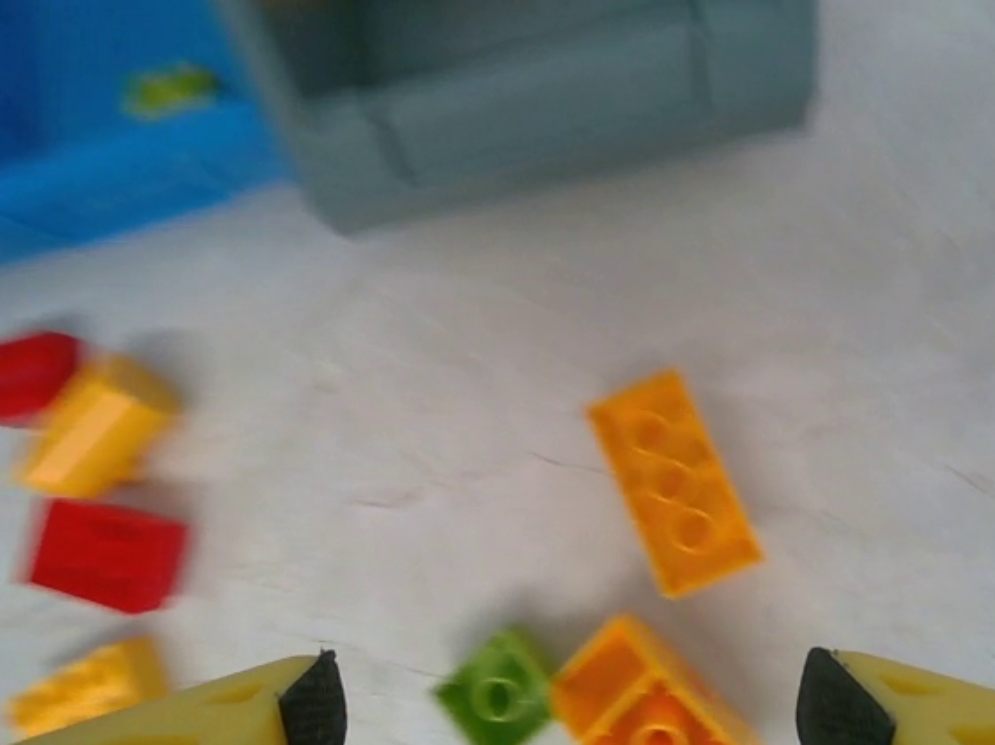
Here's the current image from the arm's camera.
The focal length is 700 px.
Along the image's horizontal axis, which side of the red brick at (x=107, y=554) do the jaws fall on?
Answer: right
Which of the orange brick at (x=664, y=733) and the green brick at (x=498, y=696) is the more distant one from the gripper's fingertips?
Answer: the green brick
Is 9 centimetres of forward travel too little to carry the fingertips to the point where they line up with the red brick at (x=107, y=554)?
Answer: yes
In this photo, which way must the orange brick at (x=664, y=733) travel vertically to reach the red brick at (x=107, y=554): up or down?
Answer: up
